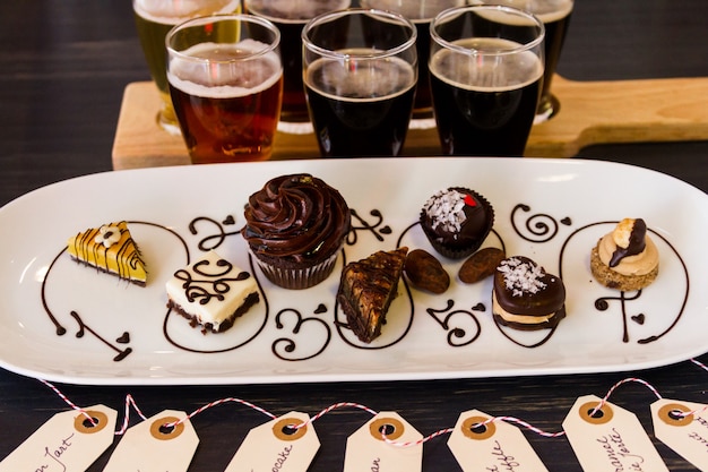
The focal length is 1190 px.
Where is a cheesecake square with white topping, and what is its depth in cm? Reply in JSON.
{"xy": [212, 292], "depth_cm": 58.7}
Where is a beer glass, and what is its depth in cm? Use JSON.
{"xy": [485, 78], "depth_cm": 64.5}
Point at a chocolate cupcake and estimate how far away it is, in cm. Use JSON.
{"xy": [296, 229], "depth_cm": 59.1}
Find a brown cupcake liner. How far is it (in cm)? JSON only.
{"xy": [298, 273], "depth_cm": 60.3}
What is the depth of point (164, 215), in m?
0.652
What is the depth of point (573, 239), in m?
0.637
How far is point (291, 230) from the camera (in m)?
0.591
